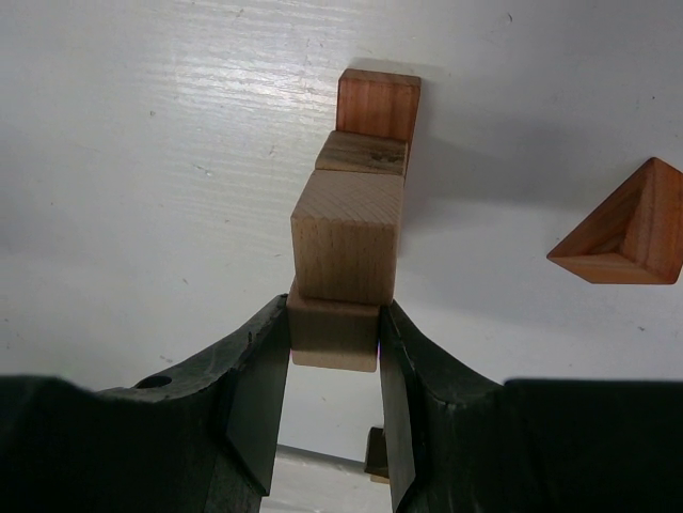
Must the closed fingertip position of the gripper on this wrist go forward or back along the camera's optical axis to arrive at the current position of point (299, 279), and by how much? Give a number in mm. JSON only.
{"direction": "back", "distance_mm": 23}

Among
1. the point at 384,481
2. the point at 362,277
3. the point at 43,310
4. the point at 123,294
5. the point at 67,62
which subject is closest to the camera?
the point at 362,277

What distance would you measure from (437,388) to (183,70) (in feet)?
0.530

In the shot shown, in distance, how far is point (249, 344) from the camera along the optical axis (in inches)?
3.86

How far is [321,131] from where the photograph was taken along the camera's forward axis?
0.177m

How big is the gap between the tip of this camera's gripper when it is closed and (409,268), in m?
0.074

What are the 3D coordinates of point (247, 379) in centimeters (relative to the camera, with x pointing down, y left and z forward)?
(2.6, 2.1, 8.6)

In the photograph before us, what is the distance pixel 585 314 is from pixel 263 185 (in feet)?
0.573

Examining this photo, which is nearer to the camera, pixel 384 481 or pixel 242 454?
pixel 242 454

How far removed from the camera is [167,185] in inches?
8.05

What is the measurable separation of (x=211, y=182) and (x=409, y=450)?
6.50 inches

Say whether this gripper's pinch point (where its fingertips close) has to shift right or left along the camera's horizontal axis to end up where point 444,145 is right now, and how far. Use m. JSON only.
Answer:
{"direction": "right", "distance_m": 0.044}

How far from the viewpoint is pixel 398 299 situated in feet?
0.743

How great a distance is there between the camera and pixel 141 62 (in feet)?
0.557

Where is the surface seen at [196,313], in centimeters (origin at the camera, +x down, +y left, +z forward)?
(3.7, 9.5, 25.8)

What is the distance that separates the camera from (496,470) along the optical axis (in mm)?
38

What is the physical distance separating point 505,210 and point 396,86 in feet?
0.248

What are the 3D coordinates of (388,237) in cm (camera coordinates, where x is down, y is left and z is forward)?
(-0.4, -1.1, 11.3)

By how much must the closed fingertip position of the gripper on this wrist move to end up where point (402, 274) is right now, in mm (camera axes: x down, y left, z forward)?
(-8, -32, 66)

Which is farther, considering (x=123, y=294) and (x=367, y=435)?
(x=367, y=435)

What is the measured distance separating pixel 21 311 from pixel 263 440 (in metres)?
0.274

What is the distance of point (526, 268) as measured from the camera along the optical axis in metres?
0.202

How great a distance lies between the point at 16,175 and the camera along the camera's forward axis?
215mm

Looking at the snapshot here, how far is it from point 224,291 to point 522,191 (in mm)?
167

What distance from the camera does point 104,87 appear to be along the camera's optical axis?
179mm

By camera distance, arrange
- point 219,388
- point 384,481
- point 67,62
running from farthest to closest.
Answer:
point 384,481 > point 67,62 > point 219,388

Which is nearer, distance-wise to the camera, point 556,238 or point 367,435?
point 556,238
